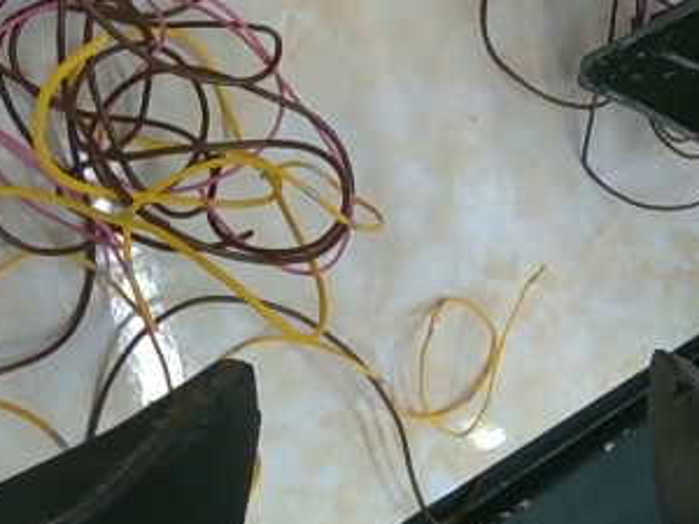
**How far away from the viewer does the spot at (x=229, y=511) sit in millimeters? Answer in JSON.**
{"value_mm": 133}

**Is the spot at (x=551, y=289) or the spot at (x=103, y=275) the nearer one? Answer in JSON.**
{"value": "spot at (x=103, y=275)"}

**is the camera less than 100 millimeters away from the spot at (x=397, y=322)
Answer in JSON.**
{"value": false}

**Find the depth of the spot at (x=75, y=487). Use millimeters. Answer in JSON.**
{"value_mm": 94}

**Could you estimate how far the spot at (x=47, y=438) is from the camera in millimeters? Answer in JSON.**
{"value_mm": 243}

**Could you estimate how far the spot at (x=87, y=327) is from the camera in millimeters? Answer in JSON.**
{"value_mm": 249}

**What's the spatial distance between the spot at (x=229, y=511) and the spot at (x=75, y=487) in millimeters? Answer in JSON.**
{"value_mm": 42}

